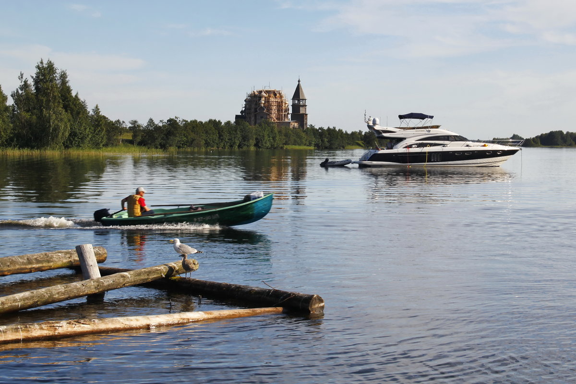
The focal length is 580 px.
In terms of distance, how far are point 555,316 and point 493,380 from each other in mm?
3679

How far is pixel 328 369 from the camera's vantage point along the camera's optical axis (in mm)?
8453

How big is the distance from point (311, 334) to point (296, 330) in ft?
0.93

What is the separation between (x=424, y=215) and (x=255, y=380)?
1999 centimetres

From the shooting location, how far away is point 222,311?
10656 millimetres

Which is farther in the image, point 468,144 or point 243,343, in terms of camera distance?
point 468,144

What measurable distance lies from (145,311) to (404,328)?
4864 mm

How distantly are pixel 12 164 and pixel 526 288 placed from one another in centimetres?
5952

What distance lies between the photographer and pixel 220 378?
8.05 metres

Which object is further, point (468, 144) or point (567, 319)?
point (468, 144)

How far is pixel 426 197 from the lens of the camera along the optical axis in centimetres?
3575

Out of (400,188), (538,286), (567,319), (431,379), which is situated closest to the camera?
(431,379)

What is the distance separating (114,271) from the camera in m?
12.9

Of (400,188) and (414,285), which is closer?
(414,285)

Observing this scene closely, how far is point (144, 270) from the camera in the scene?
11930 mm

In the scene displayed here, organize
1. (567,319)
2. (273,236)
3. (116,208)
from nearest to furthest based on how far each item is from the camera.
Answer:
1. (567,319)
2. (273,236)
3. (116,208)

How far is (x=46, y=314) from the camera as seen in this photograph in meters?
11.0

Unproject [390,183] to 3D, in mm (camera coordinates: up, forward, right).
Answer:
(689, 47688, 8407)

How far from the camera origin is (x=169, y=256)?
53.7 feet

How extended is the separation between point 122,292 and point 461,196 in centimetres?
2765

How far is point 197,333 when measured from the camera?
985 centimetres

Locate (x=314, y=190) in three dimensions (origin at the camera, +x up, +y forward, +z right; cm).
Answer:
(11, 3978, 179)

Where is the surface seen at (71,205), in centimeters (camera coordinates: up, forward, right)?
(-65, 2864, -1068)
